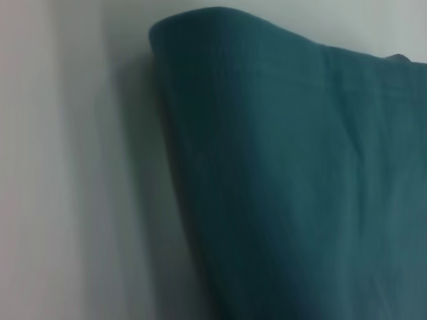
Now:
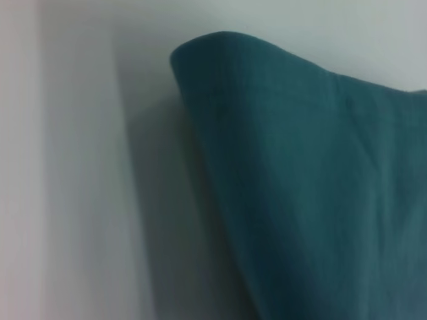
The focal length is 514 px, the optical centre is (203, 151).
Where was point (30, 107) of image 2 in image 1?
out of view
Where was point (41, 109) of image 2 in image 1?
out of view
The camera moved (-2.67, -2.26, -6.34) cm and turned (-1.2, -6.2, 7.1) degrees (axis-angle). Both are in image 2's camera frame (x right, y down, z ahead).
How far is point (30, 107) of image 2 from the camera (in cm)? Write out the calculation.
In image 1: out of view, so can't triangulate
Estimated depth ≈ 18.4 cm
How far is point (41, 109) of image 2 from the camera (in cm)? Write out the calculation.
In image 1: out of view, so can't triangulate
Estimated depth ≈ 18.7 cm
